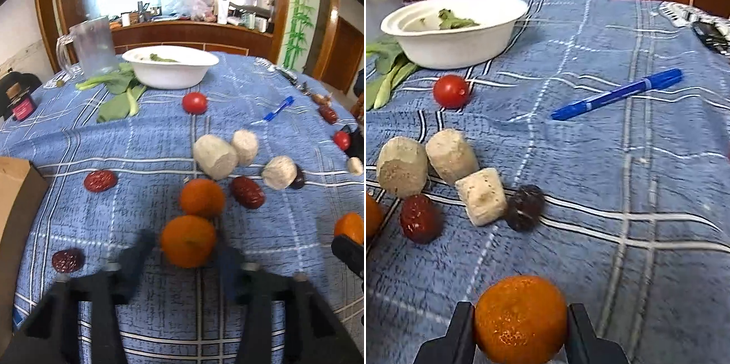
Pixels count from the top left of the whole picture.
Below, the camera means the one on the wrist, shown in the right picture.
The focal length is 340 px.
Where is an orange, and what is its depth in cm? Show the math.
Location: (520, 322)
Edges: (475, 323), (567, 323)
Span in pixels = 567 - 475 = 92 px
True span ≈ 3.0 cm
Depth = focal length * true span / span in pixels = 340 * 3.0 / 92 = 11.1 cm
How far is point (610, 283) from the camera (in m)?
0.16
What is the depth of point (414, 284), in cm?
17.1
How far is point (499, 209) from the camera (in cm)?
17.5
